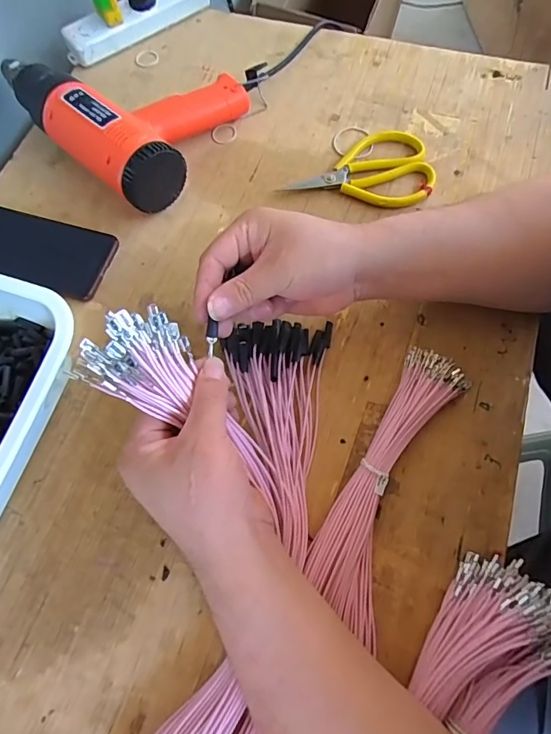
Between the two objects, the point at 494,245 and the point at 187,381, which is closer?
the point at 187,381

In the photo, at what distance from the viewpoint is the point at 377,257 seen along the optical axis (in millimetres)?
332

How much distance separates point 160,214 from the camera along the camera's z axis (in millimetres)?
471

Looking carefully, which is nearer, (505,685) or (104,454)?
(505,685)

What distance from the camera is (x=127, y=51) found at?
0.558 m

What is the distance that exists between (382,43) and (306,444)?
0.507m

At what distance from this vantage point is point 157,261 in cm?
45.7

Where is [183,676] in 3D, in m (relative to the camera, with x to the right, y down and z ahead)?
(-0.066, 0.223, 0.338)

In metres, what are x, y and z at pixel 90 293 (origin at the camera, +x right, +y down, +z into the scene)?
(-0.184, -0.073, 0.444)

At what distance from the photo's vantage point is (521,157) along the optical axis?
0.473 meters

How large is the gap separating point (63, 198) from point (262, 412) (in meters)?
0.338

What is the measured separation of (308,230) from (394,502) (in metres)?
0.227

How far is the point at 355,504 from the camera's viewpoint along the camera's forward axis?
1.141ft

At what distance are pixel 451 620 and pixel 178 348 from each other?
0.266 meters

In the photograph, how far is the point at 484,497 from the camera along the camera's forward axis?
1.188ft

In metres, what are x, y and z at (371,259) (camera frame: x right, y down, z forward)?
(0.073, -0.082, 0.331)

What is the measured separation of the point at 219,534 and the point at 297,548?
0.330ft

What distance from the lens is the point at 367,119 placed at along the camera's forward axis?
504mm

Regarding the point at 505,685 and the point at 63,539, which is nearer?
the point at 505,685

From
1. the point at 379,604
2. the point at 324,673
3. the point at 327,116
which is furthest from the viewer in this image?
the point at 327,116

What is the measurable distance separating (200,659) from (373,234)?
340mm

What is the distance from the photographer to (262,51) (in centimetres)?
54.6

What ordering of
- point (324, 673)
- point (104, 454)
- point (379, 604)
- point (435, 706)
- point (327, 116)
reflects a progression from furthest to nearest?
point (327, 116) → point (104, 454) → point (379, 604) → point (435, 706) → point (324, 673)
